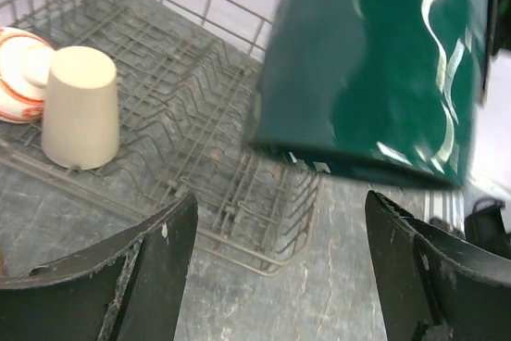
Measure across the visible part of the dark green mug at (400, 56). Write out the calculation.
Real size ≈ 7.7 cm
Opposite edges: (270, 35), (483, 70)
Apparent size = √((483 - 270)² + (70 - 35)²) = 216 px
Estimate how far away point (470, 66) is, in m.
0.120
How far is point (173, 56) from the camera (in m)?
0.626
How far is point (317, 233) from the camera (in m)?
0.534
